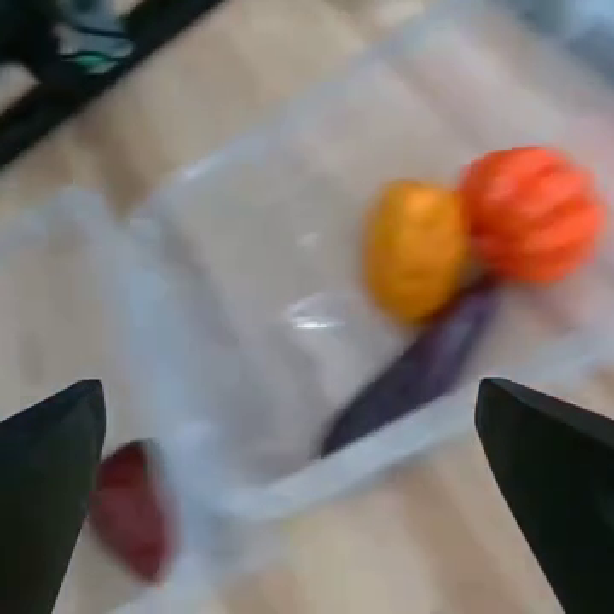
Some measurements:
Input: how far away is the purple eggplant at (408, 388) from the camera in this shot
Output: Approx. 12.8 inches
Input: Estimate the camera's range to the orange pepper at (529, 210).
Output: Approx. 11.6 inches
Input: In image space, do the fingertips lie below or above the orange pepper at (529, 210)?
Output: Below
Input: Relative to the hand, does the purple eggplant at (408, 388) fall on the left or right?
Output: Right
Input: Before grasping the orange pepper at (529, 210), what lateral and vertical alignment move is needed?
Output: 5.4 inches right, then 0.1 inches up
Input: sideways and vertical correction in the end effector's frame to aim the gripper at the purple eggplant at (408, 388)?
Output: 3.2 inches right, then 4.0 inches down
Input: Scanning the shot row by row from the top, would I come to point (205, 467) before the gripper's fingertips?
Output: No
